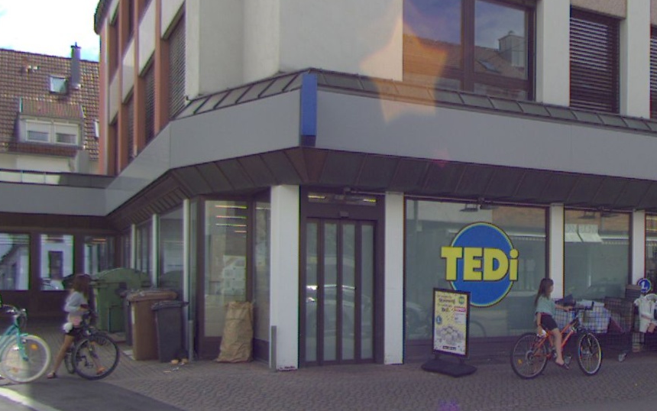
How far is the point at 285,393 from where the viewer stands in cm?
891

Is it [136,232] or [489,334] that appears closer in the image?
[489,334]

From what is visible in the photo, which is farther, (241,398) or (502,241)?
(502,241)

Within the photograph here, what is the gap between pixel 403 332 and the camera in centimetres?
1151

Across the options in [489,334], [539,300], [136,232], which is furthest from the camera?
[136,232]

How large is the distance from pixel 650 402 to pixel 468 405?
2.22 metres

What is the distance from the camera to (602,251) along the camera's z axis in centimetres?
1305

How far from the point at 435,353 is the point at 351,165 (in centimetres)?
326

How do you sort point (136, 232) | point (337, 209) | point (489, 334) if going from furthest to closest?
point (136, 232) > point (489, 334) > point (337, 209)

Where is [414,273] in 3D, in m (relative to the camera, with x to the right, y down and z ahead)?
(1.33, 1.01, 11.54)

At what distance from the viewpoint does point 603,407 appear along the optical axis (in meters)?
8.28

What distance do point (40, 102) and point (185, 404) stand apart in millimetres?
33807

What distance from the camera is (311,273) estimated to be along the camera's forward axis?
36.3ft

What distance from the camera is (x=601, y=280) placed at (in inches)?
510

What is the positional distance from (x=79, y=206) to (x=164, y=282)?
719 cm

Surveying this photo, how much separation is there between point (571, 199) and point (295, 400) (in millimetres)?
6657

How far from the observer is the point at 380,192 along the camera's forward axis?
37.5 ft

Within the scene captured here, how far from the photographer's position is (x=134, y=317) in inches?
491

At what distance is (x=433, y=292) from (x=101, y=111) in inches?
688

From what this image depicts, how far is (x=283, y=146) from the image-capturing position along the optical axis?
1014 cm

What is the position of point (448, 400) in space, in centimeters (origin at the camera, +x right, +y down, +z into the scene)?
(143, 223, 872)

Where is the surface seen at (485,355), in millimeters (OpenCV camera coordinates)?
(2488, 2284, 11627)

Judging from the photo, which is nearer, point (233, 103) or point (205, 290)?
point (233, 103)
